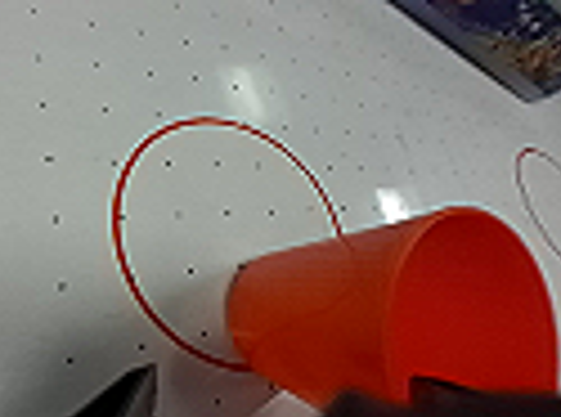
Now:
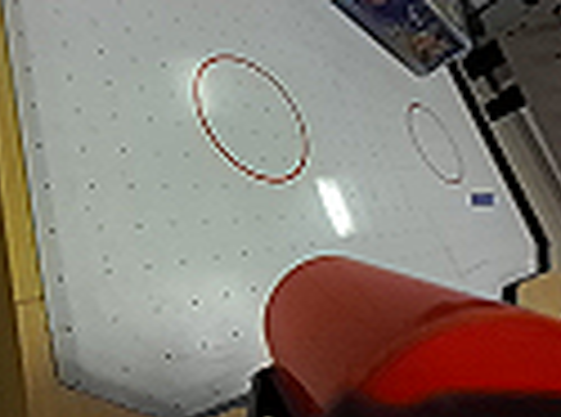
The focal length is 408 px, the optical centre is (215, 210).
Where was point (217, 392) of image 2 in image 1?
out of view
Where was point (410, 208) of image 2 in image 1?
hidden
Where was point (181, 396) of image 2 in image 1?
out of view
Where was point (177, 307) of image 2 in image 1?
out of view
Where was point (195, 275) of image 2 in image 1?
out of view
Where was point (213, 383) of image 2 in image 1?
out of view
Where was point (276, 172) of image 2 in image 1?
hidden
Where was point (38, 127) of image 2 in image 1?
out of view
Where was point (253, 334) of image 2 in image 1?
out of view
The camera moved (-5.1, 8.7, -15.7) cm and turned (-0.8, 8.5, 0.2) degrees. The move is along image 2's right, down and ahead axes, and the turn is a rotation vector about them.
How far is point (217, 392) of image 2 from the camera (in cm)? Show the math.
Match in image 1: out of view, so can't triangulate
Depth: about 23.8 cm
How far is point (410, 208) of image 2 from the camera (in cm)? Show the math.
Match in image 1: hidden, so can't triangulate
Depth: about 45.8 cm
